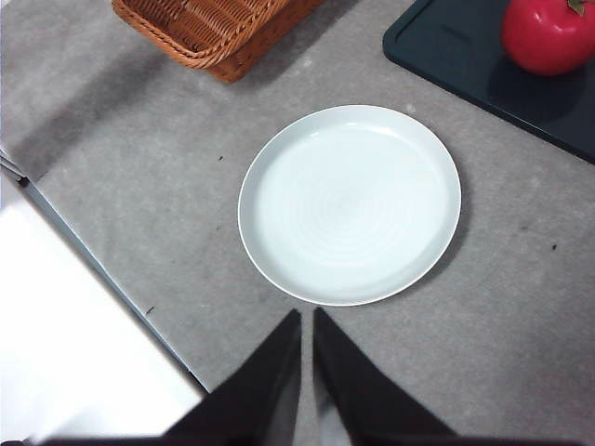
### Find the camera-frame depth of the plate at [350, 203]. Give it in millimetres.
Close to 361 mm.

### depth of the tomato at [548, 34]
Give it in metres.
I'd say 0.320 m.

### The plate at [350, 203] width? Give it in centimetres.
My estimate is 18.4 cm.

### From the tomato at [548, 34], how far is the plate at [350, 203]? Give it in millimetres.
Somewhere around 199 mm.

